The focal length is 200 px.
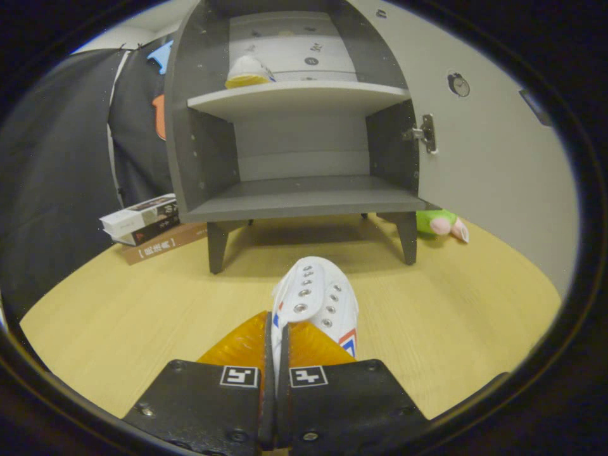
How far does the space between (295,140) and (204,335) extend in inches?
18.96

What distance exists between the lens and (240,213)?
10.45 inches

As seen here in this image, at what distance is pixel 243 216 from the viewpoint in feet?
0.88

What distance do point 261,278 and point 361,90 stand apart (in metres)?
0.39

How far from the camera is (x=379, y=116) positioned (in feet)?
1.17

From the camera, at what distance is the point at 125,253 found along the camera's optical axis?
1.067ft

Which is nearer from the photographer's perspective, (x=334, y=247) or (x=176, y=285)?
(x=176, y=285)

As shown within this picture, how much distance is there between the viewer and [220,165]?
364 millimetres

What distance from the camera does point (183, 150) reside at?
23.5 cm

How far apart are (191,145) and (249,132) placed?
0.22 meters

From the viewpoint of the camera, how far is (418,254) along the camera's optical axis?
371 millimetres

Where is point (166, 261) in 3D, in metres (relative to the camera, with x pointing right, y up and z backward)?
(-0.299, -0.087, -0.370)

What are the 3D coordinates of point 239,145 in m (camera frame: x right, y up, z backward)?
(-0.153, 0.235, -0.449)

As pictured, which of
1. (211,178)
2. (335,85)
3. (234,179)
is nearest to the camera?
(335,85)

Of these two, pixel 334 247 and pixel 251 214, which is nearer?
pixel 251 214

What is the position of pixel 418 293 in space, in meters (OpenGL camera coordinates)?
(0.186, -0.115, -0.268)

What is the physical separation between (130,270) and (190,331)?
0.882 feet

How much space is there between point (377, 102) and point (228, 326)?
0.47 meters

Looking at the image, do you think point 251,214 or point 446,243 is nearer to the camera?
point 251,214

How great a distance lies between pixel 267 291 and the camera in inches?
11.76

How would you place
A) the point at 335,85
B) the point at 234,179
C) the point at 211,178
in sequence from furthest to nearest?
1. the point at 234,179
2. the point at 211,178
3. the point at 335,85

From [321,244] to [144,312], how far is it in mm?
375

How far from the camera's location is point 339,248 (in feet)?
1.39
